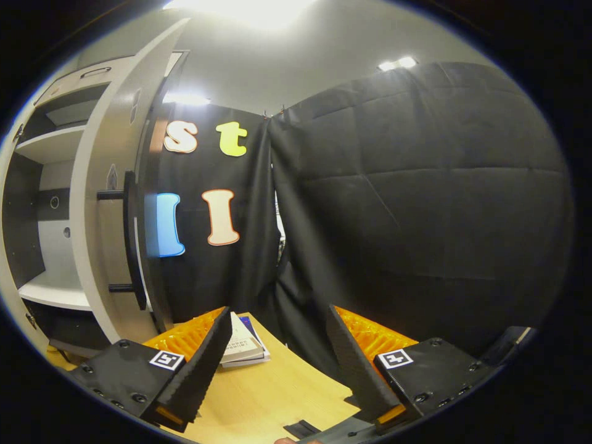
### Work out how far the spot at pixel (355, 306) is from the camera's viewpoint. Round it.
about 74 centimetres

### Estimate how far from the lens the spot at pixel (227, 207) is. Round it.
about 98 centimetres

### Which is the closer of the two, the spot at pixel (435, 206) or the spot at pixel (377, 265)?
the spot at pixel (435, 206)

### Is it more than 100 centimetres from the camera to the spot at pixel (404, 222)? Answer yes or no.
no

